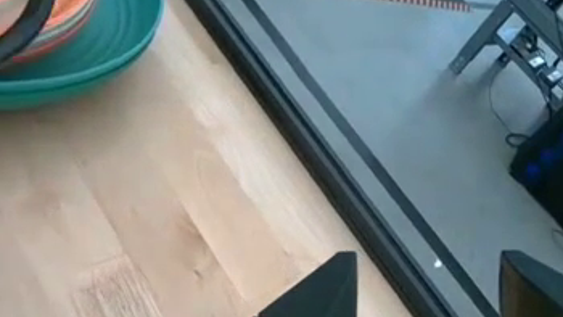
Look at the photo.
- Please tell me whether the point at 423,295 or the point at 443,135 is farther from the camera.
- The point at 443,135.
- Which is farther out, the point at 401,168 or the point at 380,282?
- The point at 401,168.
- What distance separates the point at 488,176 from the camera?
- 7.2 feet.
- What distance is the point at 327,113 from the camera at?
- 6.5 feet.
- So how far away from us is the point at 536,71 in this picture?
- 8.4 feet.
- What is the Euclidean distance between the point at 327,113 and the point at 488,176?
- 2.6 feet.
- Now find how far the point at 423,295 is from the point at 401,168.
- 5.3 feet.
